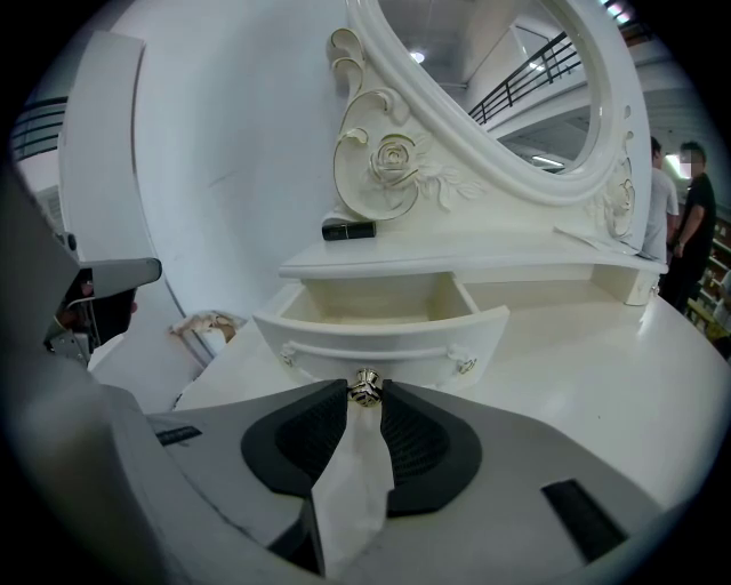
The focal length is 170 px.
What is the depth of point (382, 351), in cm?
10.0
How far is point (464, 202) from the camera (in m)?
0.206
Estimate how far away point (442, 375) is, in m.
0.105
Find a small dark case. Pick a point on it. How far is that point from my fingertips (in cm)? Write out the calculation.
Where the fingertips would meet: pixel (354, 372), depth ≈ 10.7 cm
Small dark case: pixel (347, 230), depth ≈ 21.8 cm
Forward = object depth − fingertip depth = 21.8 − 10.7 = 11.1 cm
Right of the fingertips ≈ -1.6 cm
Down from the fingertips ≈ -13.4 cm
Total distance = √(forward² + right² + down²) = √(11.1² + (-1.6)² + (-13.4)²) = 17.5 cm
